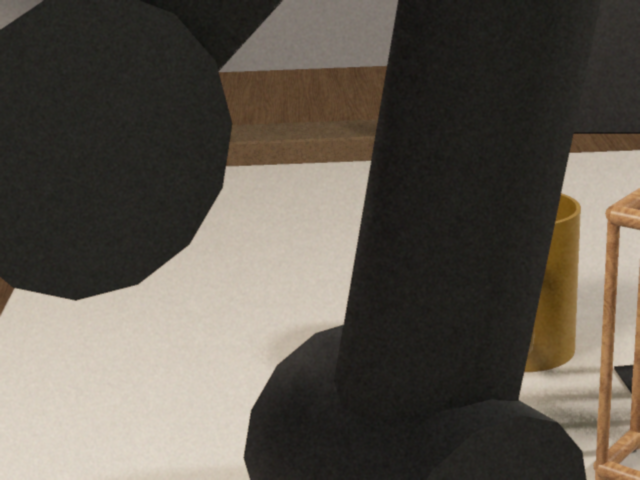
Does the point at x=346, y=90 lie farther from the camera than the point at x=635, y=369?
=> yes
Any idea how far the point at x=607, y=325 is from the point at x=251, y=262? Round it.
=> roughly 0.46 m
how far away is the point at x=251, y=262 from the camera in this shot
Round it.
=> roughly 1.15 m
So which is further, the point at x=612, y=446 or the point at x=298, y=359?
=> the point at x=612, y=446
